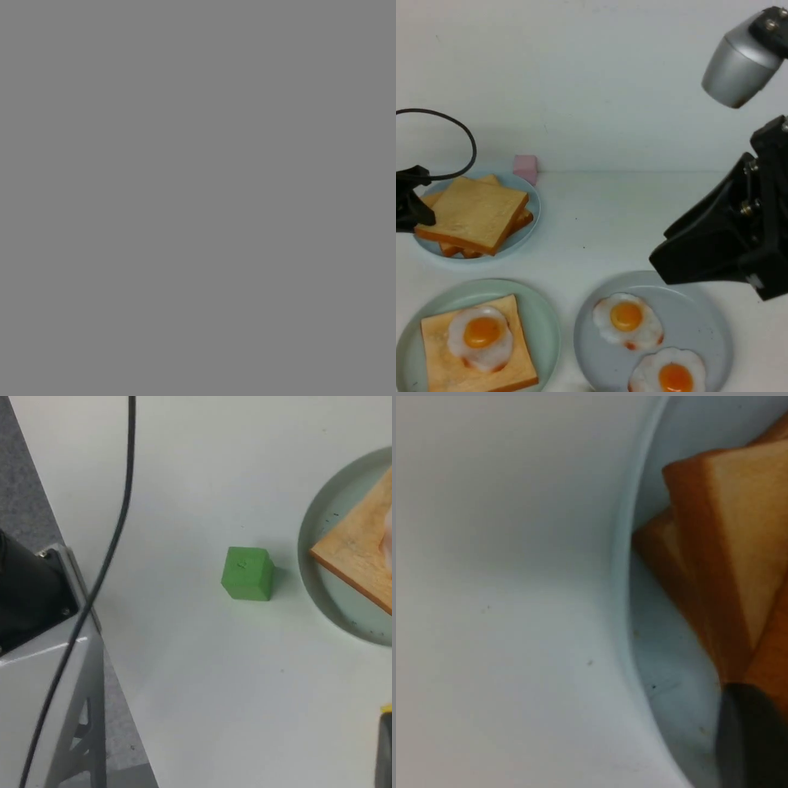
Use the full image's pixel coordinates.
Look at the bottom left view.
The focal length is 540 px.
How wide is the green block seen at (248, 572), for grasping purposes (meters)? 0.045
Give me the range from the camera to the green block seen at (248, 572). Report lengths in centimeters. 44.9
